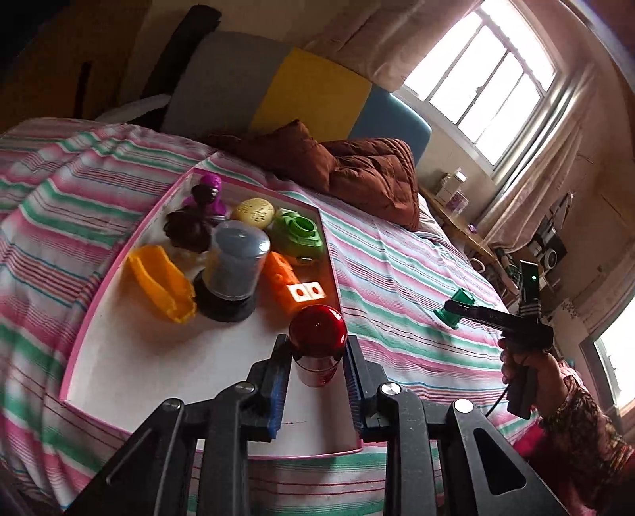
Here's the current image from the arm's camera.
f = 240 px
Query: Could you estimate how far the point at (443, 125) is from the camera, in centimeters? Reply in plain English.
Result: The camera is 113.0 centimetres from the point at (443, 125).
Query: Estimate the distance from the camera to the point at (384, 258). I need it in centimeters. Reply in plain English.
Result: Somewhere near 41.1 centimetres.
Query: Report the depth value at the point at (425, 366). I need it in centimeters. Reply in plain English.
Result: 26.7 centimetres.
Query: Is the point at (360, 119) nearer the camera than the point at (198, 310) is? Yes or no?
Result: no
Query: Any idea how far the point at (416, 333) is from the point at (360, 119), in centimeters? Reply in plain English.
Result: ~89.7 centimetres
